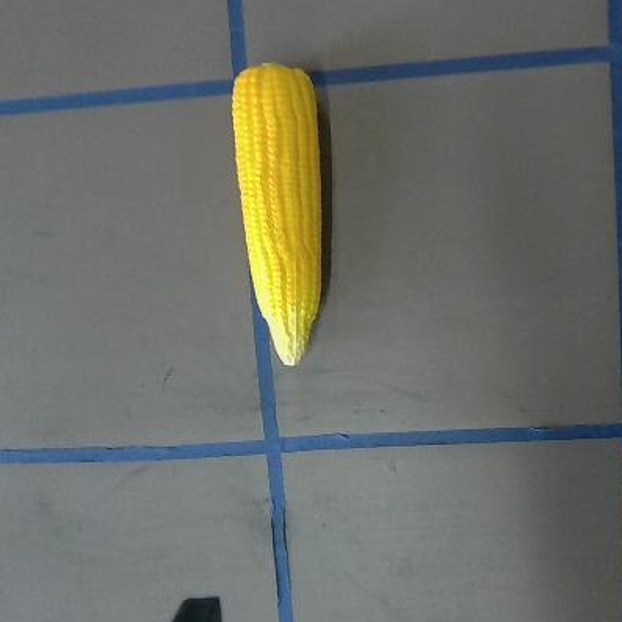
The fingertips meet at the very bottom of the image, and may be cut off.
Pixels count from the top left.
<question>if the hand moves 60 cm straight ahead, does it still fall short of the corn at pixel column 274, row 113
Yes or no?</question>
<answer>no</answer>
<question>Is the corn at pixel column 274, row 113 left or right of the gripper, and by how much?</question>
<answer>left 0.076 m</answer>
